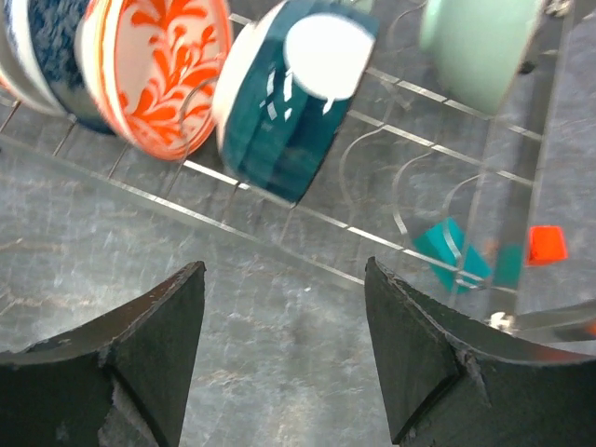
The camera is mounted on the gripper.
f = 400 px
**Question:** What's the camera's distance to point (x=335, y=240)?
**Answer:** Approximately 30.4 centimeters.

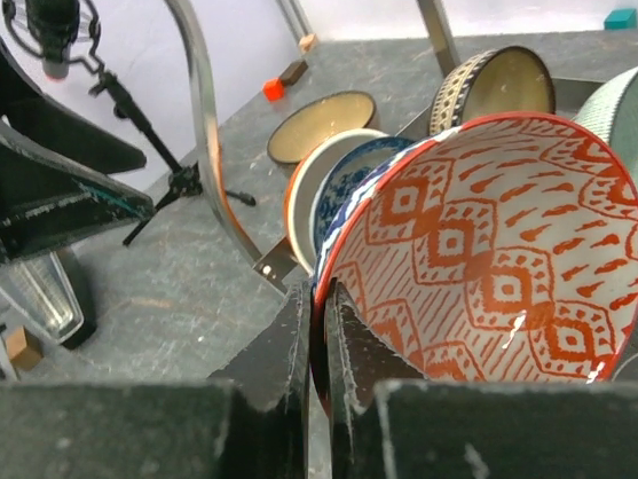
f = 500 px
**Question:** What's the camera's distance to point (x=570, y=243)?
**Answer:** Approximately 17.4 centimeters.

